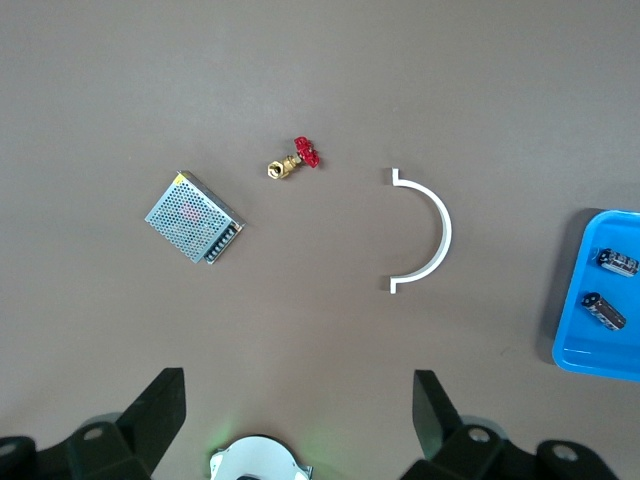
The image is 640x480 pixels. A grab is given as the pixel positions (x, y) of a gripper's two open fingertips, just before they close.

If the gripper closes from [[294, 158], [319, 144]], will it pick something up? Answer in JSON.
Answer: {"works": true}

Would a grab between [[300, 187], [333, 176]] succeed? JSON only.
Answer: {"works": false, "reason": "misses"}

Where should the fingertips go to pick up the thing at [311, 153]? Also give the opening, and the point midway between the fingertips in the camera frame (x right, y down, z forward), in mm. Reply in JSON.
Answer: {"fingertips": [[296, 159], [319, 145]], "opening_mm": 42, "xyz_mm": [-24, -142, 600]}

